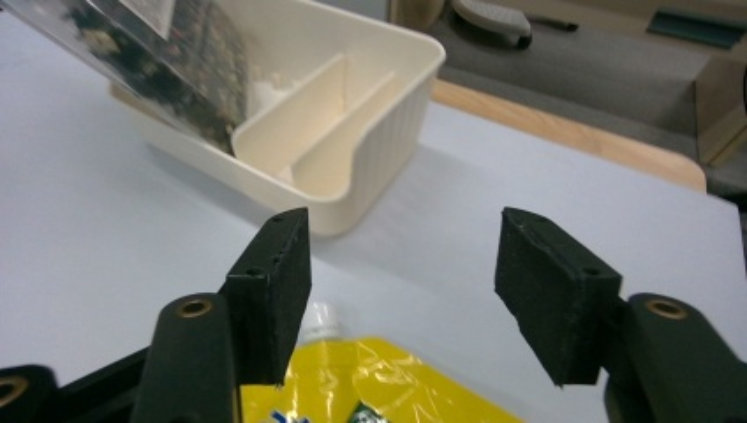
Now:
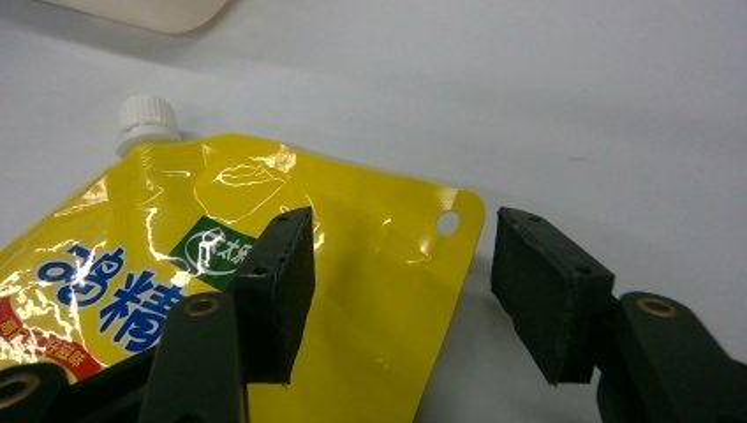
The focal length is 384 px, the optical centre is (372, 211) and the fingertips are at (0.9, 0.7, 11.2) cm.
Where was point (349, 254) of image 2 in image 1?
out of view
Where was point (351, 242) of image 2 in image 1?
out of view
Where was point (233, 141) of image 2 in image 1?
[378, 345]
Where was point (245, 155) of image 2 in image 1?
[388, 358]
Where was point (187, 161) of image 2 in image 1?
[350, 356]
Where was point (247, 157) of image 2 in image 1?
[390, 360]
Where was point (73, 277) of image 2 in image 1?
out of view
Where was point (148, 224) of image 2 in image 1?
[328, 405]
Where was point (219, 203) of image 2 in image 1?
[371, 394]
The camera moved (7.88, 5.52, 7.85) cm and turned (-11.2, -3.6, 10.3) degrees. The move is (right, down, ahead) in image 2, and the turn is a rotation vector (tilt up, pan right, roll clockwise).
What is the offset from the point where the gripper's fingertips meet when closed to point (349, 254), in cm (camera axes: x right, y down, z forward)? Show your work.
Match in image 1: out of view, so can't triangulate
Estimated depth ≈ 11.8 cm
Right of the camera = (x - centre x) × depth / focal length = (349 - 372) × 11.8 / 384 = -0.7 cm
Down from the camera = (y - centre y) × depth / focal length = (254 - 211) × 11.8 / 384 = 1.3 cm
From the fingertips = (right, down, depth) - fingertips = (-0.7, 1.3, 11.8) - (0.9, 0.7, 11.2) = (-1.6, 0.6, 0.6) cm
Would closing now pinch that exact spot? yes
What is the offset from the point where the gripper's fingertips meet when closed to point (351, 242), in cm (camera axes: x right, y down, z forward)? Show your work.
Match in image 1: out of view, so can't triangulate
Estimated depth ≈ 12.1 cm
Right of the camera = (x - centre x) × depth / focal length = (351 - 372) × 12.1 / 384 = -0.7 cm
Down from the camera = (y - centre y) × depth / focal length = (242 - 211) × 12.1 / 384 = 1.0 cm
From the fingertips = (right, down, depth) - fingertips = (-0.7, 1.0, 12.1) - (0.9, 0.7, 11.2) = (-1.6, 0.3, 0.9) cm
Would closing now pinch that exact spot? maybe
